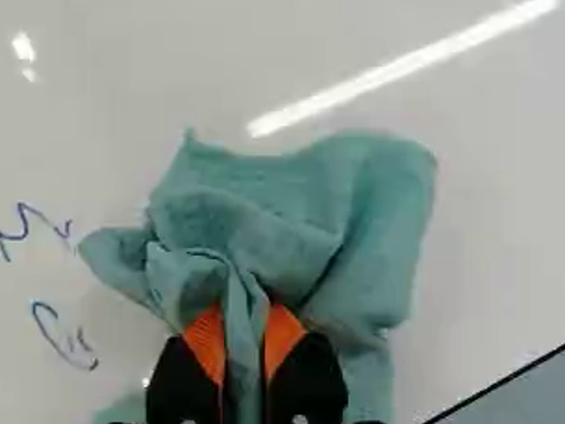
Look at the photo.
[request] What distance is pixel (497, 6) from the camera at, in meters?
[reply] Pixel (497, 6) has a depth from the camera of 0.275 meters.
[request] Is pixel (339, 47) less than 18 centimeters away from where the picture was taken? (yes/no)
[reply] no
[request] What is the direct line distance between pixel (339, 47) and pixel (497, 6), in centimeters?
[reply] The straight-line distance between pixel (339, 47) and pixel (497, 6) is 9.6 centimeters.
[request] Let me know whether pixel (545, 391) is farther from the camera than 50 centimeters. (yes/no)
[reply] yes
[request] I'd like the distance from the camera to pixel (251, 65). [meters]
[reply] The distance from the camera to pixel (251, 65) is 0.252 meters.
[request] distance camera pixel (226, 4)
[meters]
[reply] Pixel (226, 4) sits 0.264 meters from the camera.
